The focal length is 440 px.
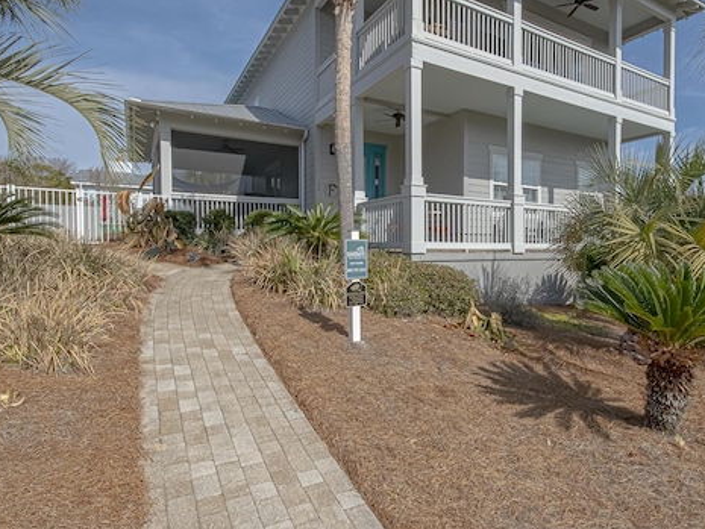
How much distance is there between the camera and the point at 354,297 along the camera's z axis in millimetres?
4956

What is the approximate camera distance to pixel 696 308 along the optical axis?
2.95 m

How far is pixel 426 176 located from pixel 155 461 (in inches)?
420

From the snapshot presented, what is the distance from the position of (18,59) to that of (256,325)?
11.2 feet

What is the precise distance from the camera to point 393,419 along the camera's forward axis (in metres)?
3.46

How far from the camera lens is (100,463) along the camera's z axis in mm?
2935

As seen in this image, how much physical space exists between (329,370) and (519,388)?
1.85 metres

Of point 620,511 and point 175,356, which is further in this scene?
point 175,356

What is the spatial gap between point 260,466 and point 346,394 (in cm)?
105

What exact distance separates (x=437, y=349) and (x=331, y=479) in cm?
257

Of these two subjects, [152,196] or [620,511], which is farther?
[152,196]

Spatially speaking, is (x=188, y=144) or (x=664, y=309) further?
(x=188, y=144)

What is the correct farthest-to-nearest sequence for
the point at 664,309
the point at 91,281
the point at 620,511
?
the point at 91,281
the point at 664,309
the point at 620,511

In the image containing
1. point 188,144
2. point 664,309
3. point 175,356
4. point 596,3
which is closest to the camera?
point 664,309

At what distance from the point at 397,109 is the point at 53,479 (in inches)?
394

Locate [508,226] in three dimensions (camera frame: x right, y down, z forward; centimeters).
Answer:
(329, -79, 897)

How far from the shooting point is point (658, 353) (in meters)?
3.13

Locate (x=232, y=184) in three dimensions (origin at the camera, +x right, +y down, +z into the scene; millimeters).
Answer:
(-4230, -2909, 16471)

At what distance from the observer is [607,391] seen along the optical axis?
428 centimetres

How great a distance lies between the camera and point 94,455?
9.88ft

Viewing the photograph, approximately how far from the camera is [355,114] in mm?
10022

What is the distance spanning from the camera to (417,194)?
789 cm

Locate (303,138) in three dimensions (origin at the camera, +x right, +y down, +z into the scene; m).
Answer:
(-1.36, -3.70, 13.18)
